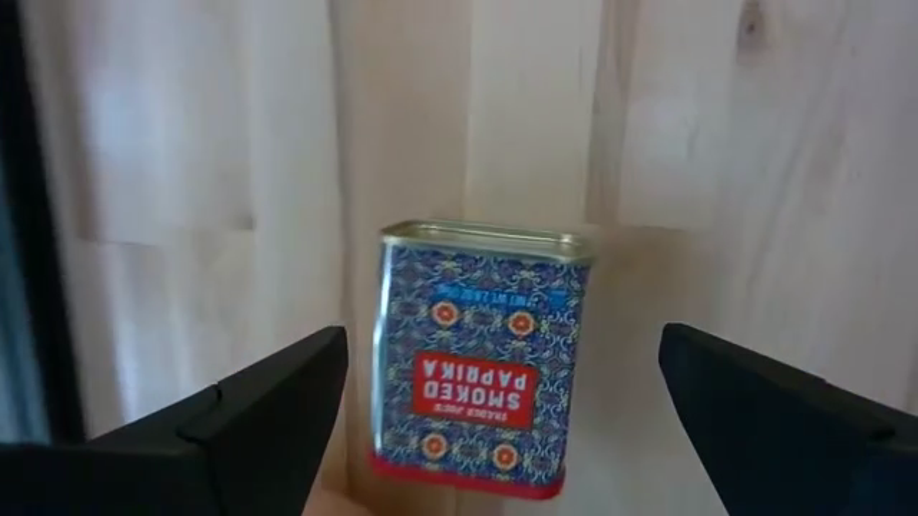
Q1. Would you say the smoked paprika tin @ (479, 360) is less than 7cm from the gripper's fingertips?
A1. yes

